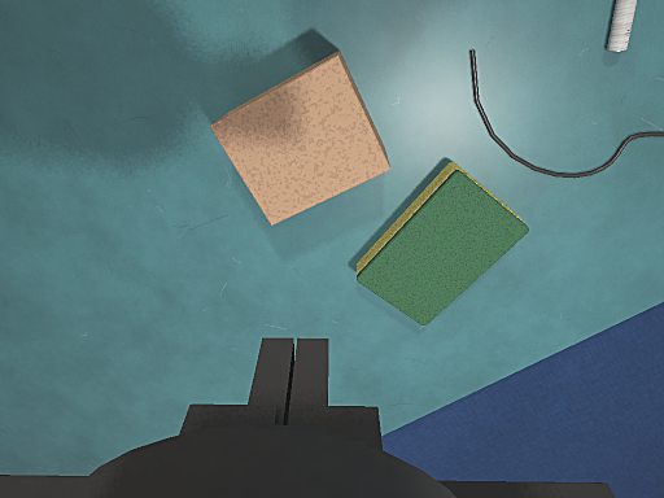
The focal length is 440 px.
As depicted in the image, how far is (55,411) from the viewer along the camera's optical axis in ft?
1.459

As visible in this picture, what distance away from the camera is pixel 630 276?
0.349 metres

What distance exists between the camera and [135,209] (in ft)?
1.110

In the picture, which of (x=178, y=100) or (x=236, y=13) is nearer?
(x=236, y=13)

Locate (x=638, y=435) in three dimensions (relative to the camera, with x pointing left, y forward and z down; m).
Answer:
(-1.086, 1.561, 0.659)

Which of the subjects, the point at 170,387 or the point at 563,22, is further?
the point at 170,387

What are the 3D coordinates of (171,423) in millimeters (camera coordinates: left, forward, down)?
(162, 446, 176)

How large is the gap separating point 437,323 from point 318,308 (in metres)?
0.103

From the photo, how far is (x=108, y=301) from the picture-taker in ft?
1.244

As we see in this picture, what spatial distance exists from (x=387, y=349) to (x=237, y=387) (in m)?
0.147

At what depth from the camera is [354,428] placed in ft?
0.296

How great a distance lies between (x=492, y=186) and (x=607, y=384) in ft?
4.839

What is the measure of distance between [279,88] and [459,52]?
121 mm

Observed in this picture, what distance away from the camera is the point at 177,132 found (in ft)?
1.017

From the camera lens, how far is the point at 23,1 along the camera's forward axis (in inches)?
10.85

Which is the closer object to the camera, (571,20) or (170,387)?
(571,20)

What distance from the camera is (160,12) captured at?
27.5 centimetres
